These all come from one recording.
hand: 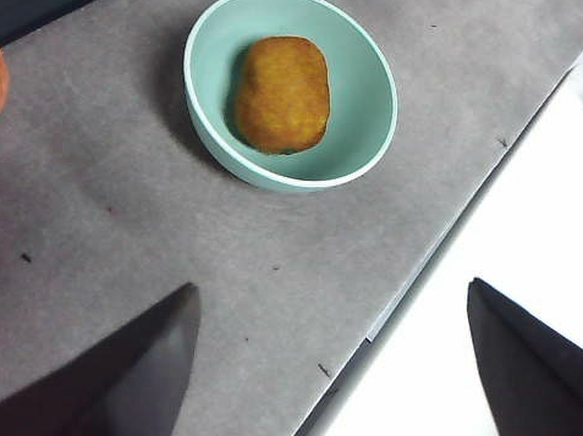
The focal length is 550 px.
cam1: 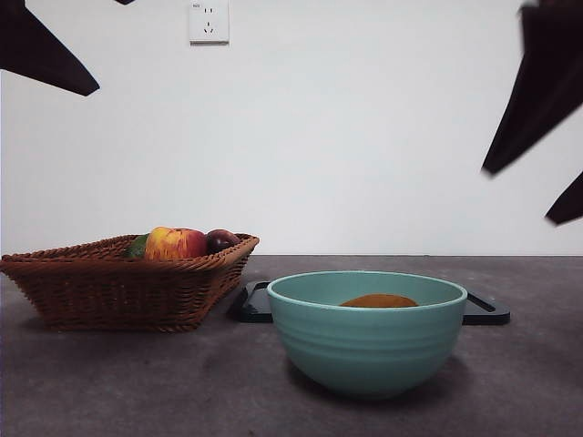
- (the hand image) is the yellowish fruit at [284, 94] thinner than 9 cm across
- yes
